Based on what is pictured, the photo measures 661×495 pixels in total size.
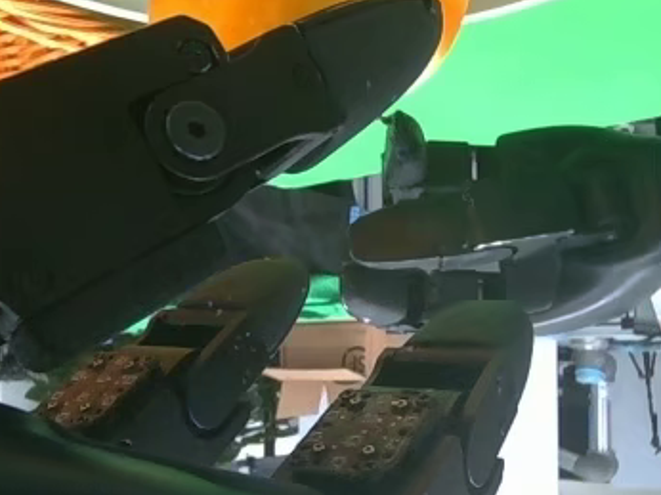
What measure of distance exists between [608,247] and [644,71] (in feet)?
0.887

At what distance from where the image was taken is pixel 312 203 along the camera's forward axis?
3.612 feet

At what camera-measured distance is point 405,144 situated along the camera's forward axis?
0.287 m

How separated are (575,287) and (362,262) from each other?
89mm

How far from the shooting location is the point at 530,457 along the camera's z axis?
85.97 inches

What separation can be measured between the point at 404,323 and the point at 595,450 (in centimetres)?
267.5

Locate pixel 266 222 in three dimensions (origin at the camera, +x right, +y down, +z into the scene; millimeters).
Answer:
(-89, -33, 1067)

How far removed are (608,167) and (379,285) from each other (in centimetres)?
10.2

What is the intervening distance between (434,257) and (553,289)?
60 mm

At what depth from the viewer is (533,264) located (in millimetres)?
299

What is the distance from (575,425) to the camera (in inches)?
107.05

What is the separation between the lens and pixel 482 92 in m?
0.546

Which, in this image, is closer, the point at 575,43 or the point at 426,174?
the point at 426,174

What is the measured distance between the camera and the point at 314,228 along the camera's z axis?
110.6 cm

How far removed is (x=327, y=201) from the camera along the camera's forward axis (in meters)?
1.112

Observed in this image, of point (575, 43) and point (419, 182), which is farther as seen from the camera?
point (575, 43)

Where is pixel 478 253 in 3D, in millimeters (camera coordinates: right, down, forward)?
(55, 2, 277)

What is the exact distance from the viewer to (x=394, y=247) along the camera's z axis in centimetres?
27.4

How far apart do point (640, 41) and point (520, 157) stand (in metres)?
0.227

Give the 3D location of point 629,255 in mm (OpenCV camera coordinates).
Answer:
(113, 3, 275)
